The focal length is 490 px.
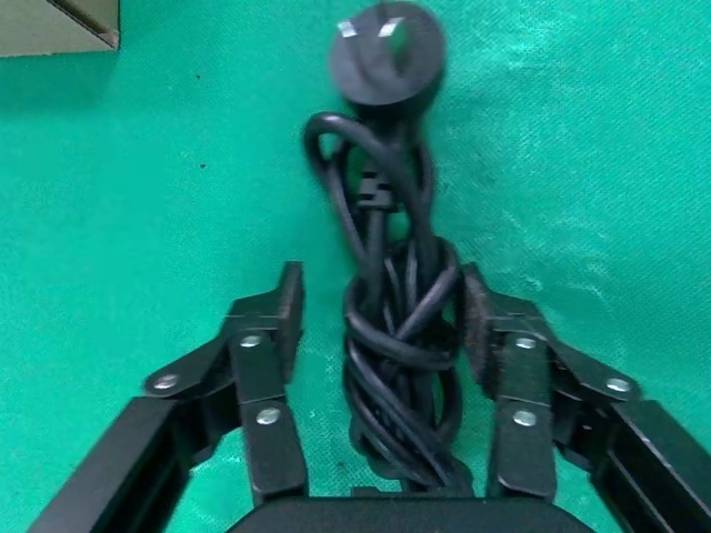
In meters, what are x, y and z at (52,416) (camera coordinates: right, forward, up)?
(-0.127, 0.200, -0.063)

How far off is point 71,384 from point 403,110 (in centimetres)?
17.2

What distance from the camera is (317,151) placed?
0.530 feet

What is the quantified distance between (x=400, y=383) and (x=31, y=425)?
163 millimetres

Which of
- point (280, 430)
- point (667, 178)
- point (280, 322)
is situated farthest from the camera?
point (667, 178)

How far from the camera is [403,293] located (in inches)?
6.22

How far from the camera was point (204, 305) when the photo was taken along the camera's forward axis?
0.614ft

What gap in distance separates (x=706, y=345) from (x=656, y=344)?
1.5 centimetres

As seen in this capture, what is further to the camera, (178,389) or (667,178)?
(667,178)

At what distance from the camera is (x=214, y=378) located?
114 mm

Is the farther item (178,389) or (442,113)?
(442,113)

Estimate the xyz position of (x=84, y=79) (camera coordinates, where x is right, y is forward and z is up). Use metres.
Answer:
(-0.110, 0.196, 0.076)

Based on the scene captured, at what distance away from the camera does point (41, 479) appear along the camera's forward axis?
0.202 m

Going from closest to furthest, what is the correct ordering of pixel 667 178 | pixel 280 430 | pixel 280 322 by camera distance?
pixel 280 430 → pixel 280 322 → pixel 667 178

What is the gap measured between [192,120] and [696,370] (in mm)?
200

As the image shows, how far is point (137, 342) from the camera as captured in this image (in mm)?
193

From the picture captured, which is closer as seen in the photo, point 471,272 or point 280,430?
point 280,430

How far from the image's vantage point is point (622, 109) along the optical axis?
0.531ft

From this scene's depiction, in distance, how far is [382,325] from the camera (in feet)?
0.514

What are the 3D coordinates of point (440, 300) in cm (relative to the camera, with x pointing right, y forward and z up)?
(2.6, 14.8, -1.0)

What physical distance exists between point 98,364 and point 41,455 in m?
0.049

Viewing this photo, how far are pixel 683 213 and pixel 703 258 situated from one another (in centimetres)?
1.6

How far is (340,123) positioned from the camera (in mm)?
148
